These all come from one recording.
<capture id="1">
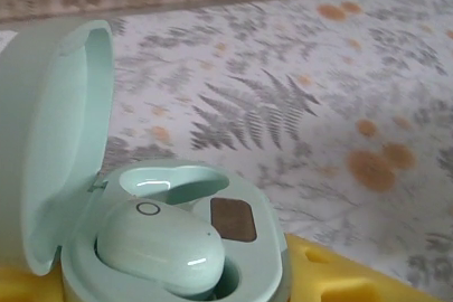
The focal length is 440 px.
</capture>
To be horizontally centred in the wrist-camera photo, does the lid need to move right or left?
Right
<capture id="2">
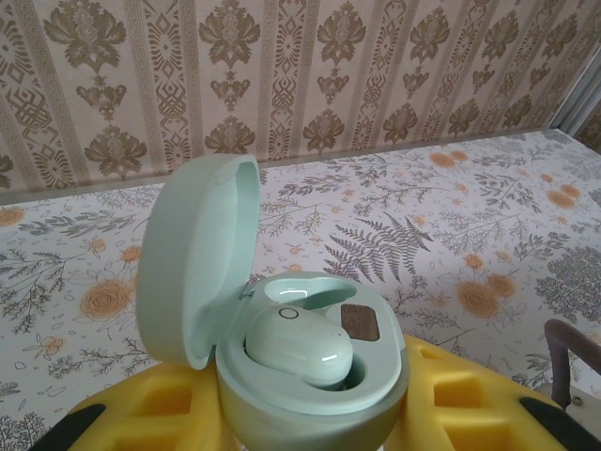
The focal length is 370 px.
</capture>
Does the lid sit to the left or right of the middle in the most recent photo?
Left
